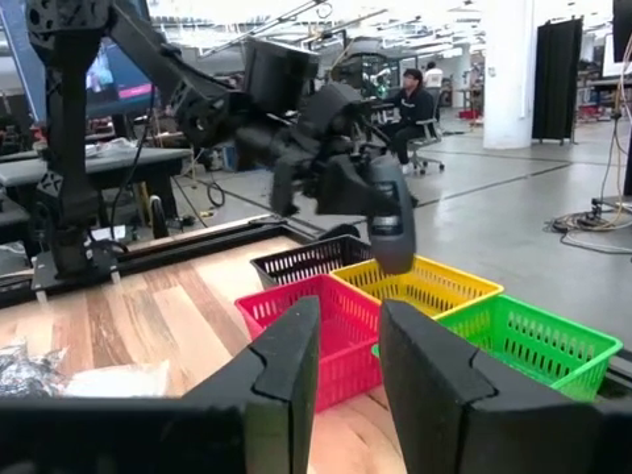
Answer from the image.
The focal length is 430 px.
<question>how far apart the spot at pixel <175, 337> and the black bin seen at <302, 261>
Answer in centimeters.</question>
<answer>roughly 19.5cm</answer>
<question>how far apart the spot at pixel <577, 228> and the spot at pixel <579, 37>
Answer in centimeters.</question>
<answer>roughly 260.2cm</answer>
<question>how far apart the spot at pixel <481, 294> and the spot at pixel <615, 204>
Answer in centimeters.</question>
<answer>roughly 338.9cm</answer>
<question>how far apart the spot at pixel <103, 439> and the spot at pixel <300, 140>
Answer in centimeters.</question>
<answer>roughly 41.8cm</answer>
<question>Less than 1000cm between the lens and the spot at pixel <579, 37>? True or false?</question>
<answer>true</answer>
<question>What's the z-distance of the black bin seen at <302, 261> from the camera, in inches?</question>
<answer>roughly 23.5in</answer>
